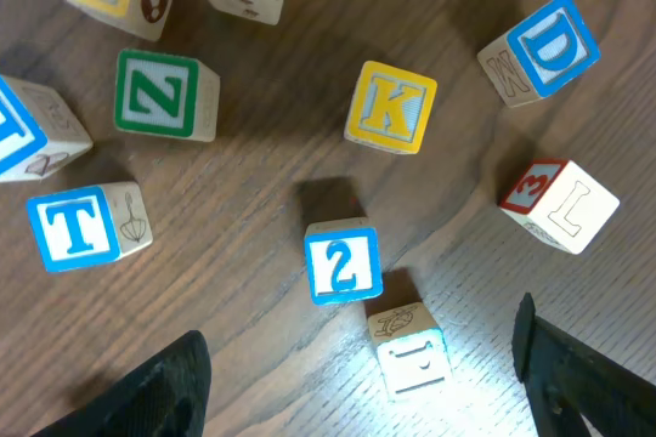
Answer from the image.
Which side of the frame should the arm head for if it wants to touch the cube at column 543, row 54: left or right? right
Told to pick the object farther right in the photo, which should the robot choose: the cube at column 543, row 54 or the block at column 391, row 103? the cube
